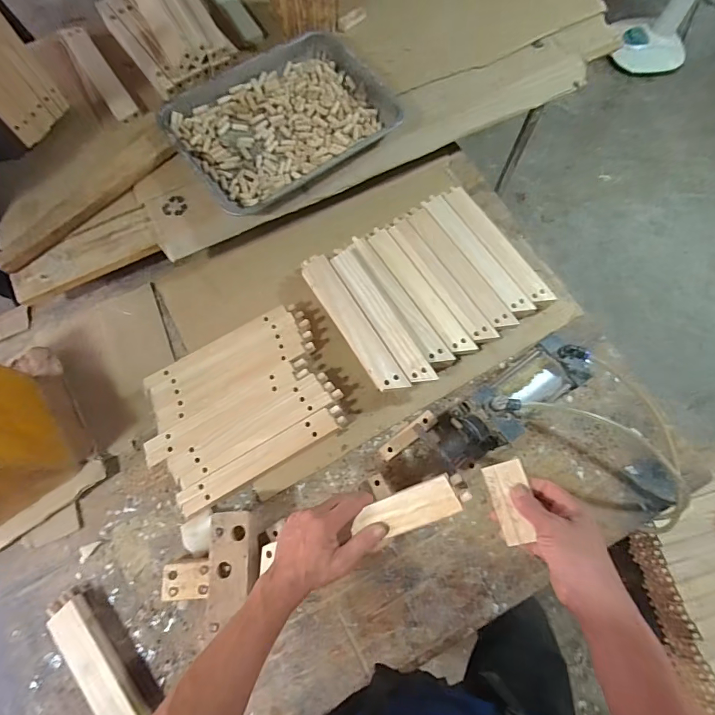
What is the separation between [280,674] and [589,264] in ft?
5.051

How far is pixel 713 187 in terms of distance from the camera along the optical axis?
158.4 cm

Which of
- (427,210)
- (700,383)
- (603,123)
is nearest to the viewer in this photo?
(427,210)

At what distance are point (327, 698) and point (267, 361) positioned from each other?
514 mm

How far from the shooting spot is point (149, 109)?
0.823 metres

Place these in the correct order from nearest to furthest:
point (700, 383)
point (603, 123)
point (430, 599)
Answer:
point (430, 599), point (700, 383), point (603, 123)

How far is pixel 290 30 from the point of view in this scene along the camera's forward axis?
2.818ft

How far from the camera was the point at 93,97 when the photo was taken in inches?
32.66

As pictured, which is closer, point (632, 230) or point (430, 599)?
point (430, 599)

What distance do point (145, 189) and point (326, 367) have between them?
46.8 centimetres

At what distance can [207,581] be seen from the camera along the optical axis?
1.978 ft

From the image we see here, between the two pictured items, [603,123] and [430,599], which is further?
[603,123]

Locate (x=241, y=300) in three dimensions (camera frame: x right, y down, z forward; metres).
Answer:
(-0.220, -0.107, 0.794)

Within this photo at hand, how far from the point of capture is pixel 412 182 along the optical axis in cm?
86.4

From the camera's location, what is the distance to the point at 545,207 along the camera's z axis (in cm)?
163.2

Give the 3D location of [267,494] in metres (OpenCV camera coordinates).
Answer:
(-0.148, 0.226, 0.693)

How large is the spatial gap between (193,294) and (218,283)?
5.2 cm

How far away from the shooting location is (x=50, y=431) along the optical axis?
66.2cm

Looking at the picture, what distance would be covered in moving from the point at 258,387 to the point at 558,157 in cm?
160.2

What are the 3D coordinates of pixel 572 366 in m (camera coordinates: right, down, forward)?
(0.337, 0.014, 0.660)

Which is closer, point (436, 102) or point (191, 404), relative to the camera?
point (191, 404)

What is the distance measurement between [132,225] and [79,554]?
1.817 feet

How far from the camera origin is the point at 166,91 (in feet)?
2.586
